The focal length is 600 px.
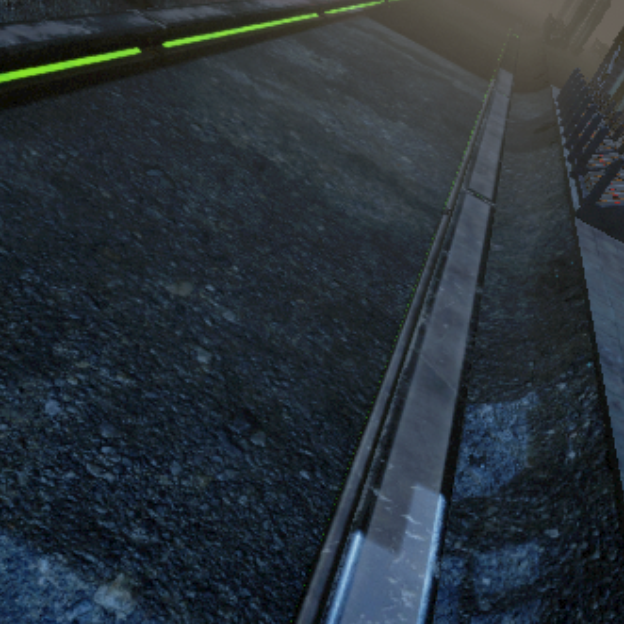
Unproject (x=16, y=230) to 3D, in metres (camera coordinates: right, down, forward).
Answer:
(-2.95, -0.87, 6.36)

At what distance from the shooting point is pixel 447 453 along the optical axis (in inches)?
205

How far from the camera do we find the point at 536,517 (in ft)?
17.9

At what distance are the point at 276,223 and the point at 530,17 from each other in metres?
49.7

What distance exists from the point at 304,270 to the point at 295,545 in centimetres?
366

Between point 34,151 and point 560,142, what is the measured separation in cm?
1229

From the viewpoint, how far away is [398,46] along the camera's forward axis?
69.1ft

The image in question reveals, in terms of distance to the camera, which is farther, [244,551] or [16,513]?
[244,551]

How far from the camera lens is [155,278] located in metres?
6.61

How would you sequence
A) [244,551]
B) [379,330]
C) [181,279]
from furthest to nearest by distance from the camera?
[379,330]
[181,279]
[244,551]

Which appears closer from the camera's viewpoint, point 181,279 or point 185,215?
point 181,279

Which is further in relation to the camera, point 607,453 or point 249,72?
point 249,72

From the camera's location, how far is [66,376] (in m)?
5.32

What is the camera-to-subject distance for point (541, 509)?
18.1 feet

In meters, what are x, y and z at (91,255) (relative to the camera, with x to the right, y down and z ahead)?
(-2.26, -0.63, 6.50)

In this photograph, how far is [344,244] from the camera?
28.4 feet

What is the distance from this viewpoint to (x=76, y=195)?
716 centimetres

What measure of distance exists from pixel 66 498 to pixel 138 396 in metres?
1.04

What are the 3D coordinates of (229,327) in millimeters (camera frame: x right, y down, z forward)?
(-831, 113, 6479)

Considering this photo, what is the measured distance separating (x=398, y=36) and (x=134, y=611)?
22735 millimetres

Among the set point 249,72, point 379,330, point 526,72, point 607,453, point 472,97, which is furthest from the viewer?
point 526,72

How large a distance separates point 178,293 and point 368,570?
354 centimetres

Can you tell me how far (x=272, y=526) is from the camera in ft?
16.4
